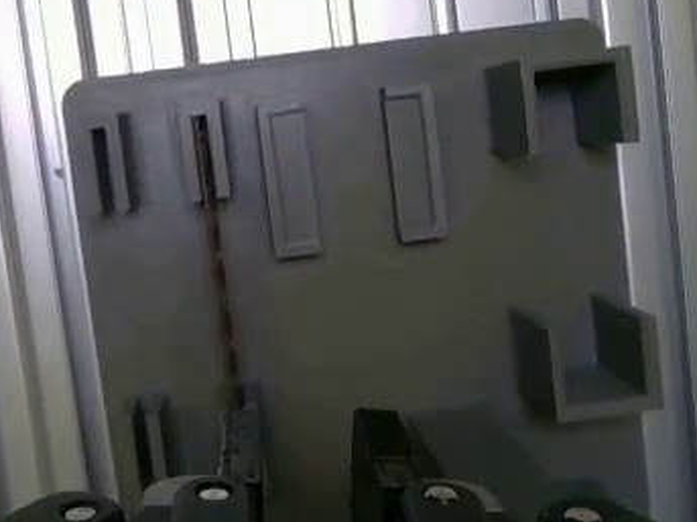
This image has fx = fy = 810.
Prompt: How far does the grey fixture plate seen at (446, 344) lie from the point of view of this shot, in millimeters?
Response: 322 millimeters or so.

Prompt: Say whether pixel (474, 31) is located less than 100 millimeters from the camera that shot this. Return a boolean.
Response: false

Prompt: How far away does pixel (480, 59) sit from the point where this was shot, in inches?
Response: 12.1 inches or so.

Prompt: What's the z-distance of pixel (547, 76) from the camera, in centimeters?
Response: 30.4 centimeters.

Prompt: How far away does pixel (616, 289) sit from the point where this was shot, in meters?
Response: Around 0.329 meters.

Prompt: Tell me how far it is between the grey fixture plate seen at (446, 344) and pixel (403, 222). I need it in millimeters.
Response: roughly 52 millimeters

